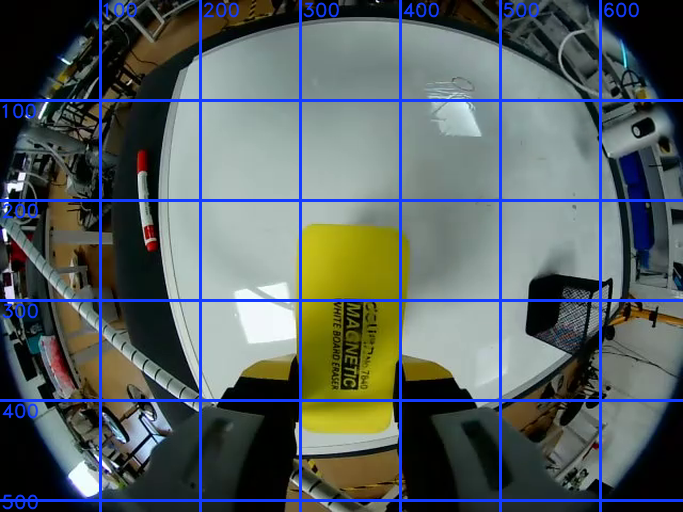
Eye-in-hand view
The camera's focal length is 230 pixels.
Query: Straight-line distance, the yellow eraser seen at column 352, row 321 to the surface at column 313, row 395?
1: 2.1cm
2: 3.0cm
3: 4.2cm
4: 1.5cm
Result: 3
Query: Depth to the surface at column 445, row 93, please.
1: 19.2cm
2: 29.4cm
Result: 1
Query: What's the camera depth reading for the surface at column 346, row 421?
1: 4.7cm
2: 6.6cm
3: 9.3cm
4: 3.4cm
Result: 3
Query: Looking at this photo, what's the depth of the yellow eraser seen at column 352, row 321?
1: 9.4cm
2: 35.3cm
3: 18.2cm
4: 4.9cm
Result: 1
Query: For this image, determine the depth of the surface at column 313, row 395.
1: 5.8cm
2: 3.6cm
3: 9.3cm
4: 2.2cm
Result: 3
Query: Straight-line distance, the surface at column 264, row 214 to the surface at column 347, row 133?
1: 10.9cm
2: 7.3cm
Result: 1
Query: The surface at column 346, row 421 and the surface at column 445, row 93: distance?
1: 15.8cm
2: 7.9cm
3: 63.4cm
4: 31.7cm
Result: 4
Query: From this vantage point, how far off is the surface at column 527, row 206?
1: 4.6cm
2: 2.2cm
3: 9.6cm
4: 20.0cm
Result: 4
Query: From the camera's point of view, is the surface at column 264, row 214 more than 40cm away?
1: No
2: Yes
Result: 1
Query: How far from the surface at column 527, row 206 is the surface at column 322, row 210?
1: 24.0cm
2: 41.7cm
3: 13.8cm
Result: 1
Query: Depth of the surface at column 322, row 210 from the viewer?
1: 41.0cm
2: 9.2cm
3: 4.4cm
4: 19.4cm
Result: 4
